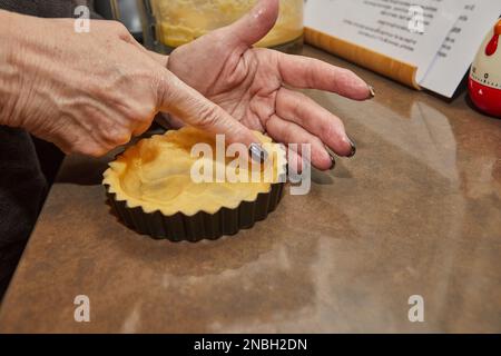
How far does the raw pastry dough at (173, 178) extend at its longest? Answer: 0.121 m
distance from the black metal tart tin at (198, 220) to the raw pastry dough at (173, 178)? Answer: 0.049 m
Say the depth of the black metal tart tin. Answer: 0.417 m
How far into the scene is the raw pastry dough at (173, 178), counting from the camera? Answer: 0.453 m
